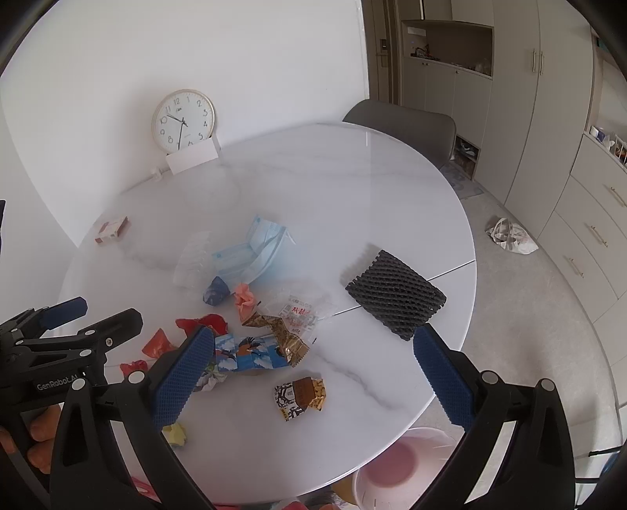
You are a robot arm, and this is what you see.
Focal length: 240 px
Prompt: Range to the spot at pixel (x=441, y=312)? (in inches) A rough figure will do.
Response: Roughly 13 in.

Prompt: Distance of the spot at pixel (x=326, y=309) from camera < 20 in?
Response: Yes.

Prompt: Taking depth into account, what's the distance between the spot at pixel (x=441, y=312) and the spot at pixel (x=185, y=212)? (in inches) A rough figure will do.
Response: Roughly 25 in.

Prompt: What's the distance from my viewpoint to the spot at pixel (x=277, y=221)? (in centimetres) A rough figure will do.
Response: Roughly 50 cm.

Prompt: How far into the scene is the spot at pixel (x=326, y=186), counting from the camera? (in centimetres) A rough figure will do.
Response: Roughly 56 cm.

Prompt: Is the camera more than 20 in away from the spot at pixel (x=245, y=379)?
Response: No.

